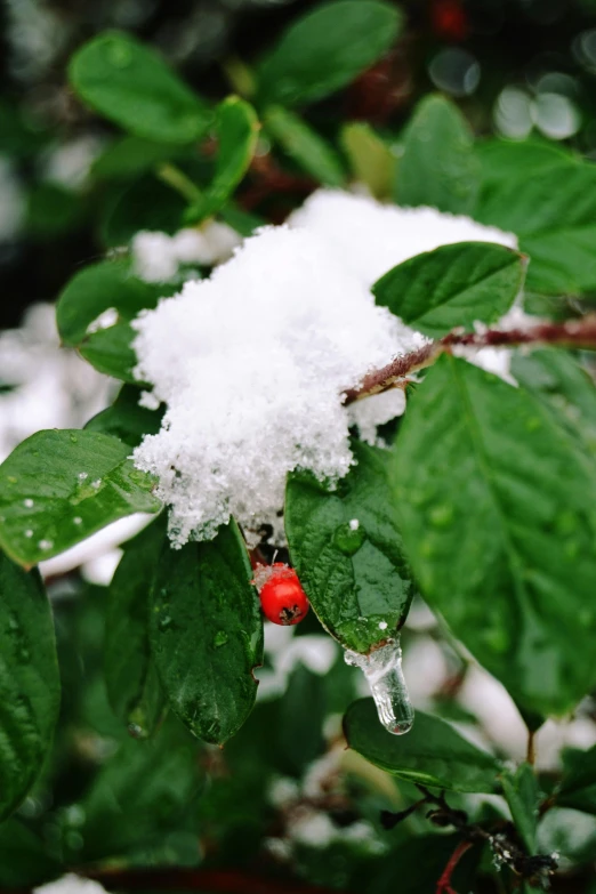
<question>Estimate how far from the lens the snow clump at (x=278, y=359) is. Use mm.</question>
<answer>133 millimetres</answer>
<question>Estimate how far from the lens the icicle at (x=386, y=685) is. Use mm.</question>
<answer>127 millimetres</answer>
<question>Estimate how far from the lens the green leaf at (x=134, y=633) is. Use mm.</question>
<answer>146 millimetres</answer>
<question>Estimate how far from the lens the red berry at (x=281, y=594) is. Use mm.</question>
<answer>129 millimetres</answer>
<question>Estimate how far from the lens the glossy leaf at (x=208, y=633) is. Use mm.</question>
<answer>126 millimetres</answer>
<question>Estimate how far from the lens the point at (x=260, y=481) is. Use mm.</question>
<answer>129 millimetres</answer>
